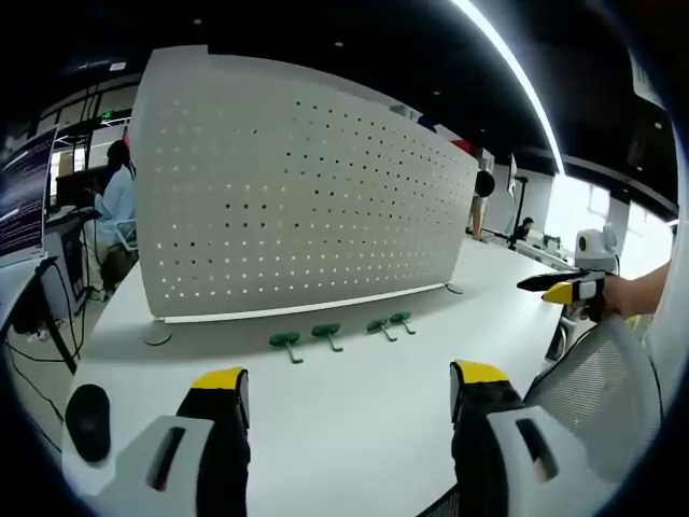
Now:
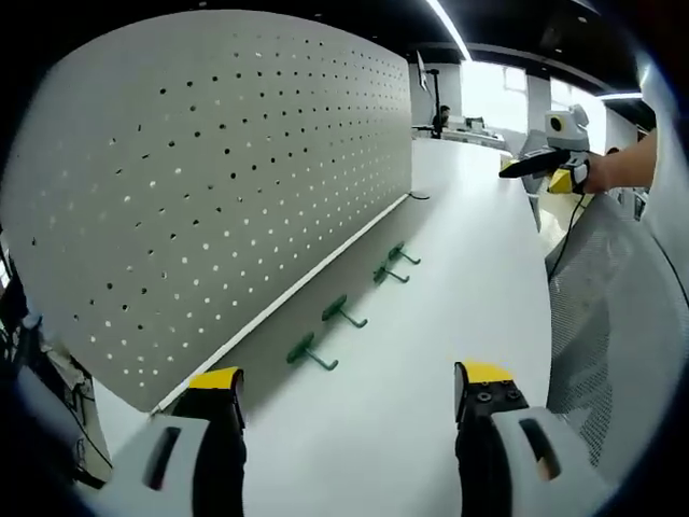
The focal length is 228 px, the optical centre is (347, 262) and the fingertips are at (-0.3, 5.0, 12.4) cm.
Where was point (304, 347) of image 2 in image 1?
[287, 340]
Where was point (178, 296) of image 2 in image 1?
[227, 260]
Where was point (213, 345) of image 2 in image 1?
[230, 307]
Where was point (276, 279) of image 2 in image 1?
[297, 292]
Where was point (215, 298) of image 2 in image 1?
[250, 278]
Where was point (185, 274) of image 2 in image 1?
[240, 250]
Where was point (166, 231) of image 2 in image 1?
[242, 219]
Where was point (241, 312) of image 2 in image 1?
[261, 299]
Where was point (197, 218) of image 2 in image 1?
[265, 223]
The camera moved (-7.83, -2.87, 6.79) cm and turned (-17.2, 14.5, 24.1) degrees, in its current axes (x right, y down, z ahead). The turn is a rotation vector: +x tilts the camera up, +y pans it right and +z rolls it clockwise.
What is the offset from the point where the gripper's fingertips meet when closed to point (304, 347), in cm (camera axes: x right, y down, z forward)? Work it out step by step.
In image 1: (287, 340)
Lens distortion: small
Without the rotation = (287, 340) rotated by (17.2, -14.5, -24.1) degrees = (253, 303)
Parallax in x = 253 - 304 = -51 px
Pixels from centre = 253 - 347 = -94 px
Depth = (focal length * move right - pixels from centre * move ahead) / parallax = (228 * (-7.83) - (-94) * 6.79) / (-51) = (-1785.24 - (-638.26)) / (-51) = -1146.98 / (-51) = 22.5 cm
Right of the camera: about -4.5 cm
Down from the camera: about 8.8 cm
From the fingertips = (right, down, depth) - fingertips = (-4.5, 8.8, 22.5) - (-0.3, 5.0, 12.4) = (-4.2, 3.8, 10.1) cm
Between the fingers? no
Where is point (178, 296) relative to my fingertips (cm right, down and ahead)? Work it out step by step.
In image 1: (227, 260)
Lens distortion: too large to triangulate
Depth: about 17.4 cm
Right of the camera: about -16.4 cm
Down from the camera: about 3.3 cm
From the fingertips = (right, down, depth) - fingertips = (-16.4, 3.3, 17.4) - (-0.3, 5.0, 12.4) = (-16.1, -1.7, 5.0) cm
Between the fingers? no
